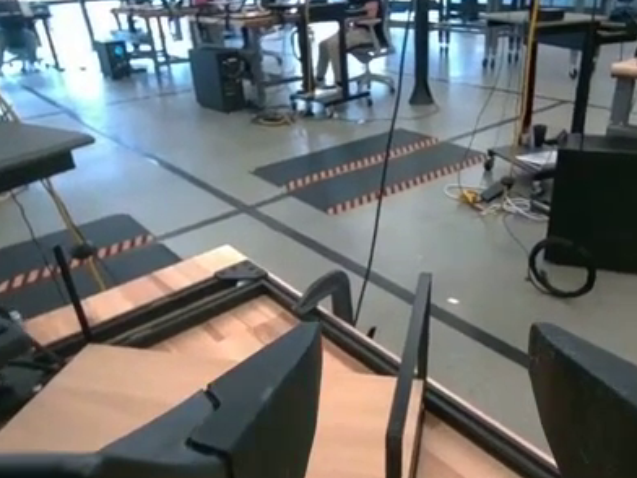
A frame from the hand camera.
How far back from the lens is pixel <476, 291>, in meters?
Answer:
2.261 meters
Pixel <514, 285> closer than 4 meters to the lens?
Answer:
Yep
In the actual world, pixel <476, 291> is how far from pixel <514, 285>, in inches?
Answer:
7.1 inches
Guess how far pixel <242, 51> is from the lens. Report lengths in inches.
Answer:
208.1 inches
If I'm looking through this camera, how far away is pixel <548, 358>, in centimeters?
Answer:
9.3 centimeters
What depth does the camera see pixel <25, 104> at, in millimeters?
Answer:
5494 millimeters
